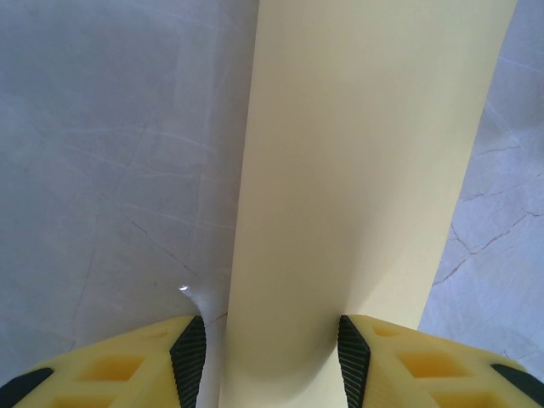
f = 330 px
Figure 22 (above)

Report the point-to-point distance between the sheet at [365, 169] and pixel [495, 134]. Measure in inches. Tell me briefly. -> About 2.4 inches apart.
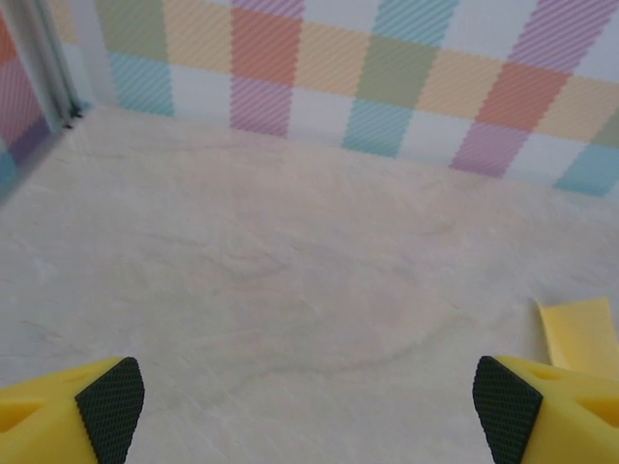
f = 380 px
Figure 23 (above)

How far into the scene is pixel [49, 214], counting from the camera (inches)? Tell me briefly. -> 16.6 inches.
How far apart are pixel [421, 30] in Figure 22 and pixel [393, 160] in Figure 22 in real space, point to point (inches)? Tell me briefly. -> Around 1.4 inches.
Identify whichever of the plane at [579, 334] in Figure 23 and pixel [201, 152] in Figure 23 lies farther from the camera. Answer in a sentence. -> Pixel [201, 152] in Figure 23 is further.
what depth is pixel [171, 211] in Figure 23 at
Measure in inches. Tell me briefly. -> Somewhere near 17.7 inches.
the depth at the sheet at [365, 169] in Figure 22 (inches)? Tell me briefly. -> Looks like 3.7 inches.
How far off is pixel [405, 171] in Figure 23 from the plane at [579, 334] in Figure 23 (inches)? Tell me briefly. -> Somewhere around 11.7 inches.
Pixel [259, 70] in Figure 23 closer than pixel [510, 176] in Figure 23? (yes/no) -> Yes.
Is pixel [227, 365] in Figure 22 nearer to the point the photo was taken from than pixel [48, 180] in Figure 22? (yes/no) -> No.
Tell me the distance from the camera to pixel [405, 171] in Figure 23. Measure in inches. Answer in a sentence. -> It's 22.3 inches away.
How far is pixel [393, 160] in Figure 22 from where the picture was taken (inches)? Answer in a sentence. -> Its depth is about 3.9 inches.
